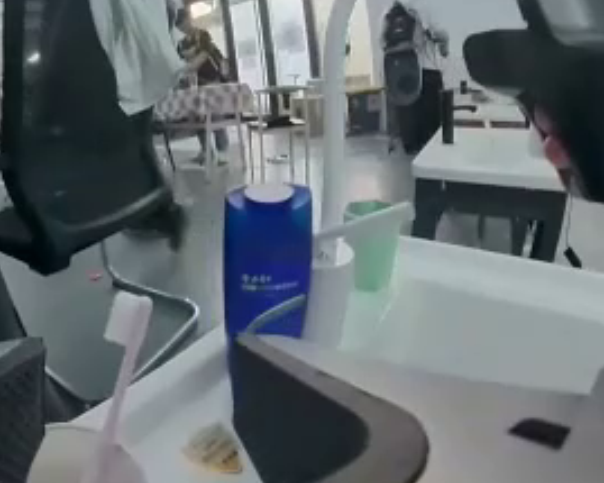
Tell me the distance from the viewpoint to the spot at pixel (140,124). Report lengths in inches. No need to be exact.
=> The depth is 30 in.
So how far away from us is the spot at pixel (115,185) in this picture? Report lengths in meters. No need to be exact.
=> About 0.72 m from the camera.
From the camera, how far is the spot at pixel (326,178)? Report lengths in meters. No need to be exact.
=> Its depth is about 0.27 m.
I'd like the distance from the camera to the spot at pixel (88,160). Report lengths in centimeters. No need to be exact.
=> Around 62 cm.
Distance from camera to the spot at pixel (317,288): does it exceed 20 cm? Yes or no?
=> Yes
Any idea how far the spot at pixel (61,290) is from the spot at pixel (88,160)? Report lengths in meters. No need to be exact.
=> About 0.86 m.
